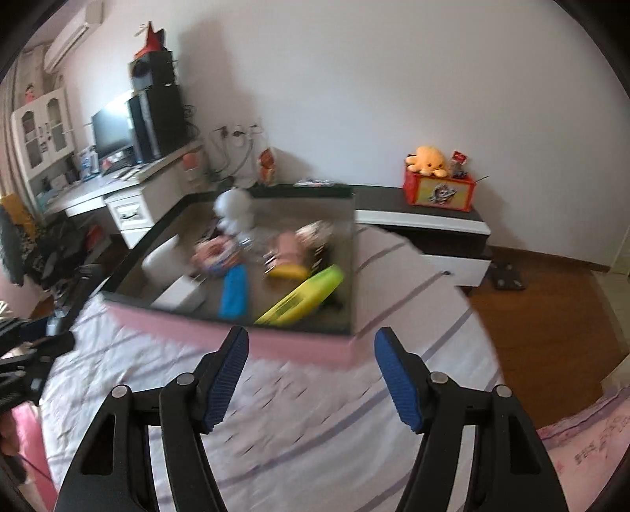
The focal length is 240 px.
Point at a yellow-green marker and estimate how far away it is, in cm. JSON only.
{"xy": [303, 295], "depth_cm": 21.6}
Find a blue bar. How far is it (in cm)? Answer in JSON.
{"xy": [234, 291], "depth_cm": 24.3}
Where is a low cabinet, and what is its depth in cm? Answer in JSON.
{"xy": [425, 224], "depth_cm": 90.4}
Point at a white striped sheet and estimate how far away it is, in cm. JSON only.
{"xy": [315, 425], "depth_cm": 15.5}
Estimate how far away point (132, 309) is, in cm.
19.4
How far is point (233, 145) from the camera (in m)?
1.136
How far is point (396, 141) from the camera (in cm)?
102.0
